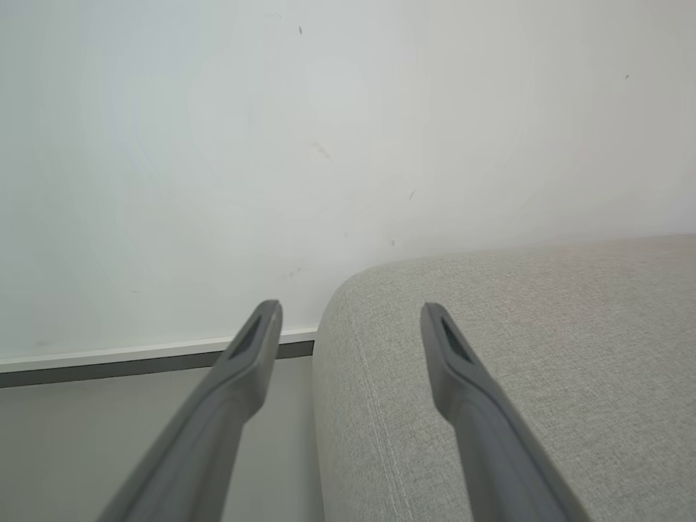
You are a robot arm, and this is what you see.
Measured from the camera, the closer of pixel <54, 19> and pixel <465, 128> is pixel <54, 19>.
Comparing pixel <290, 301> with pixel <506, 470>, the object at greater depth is pixel <290, 301>.
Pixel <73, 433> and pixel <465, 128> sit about 846 millimetres from each other.
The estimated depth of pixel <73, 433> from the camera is 585 millimetres.
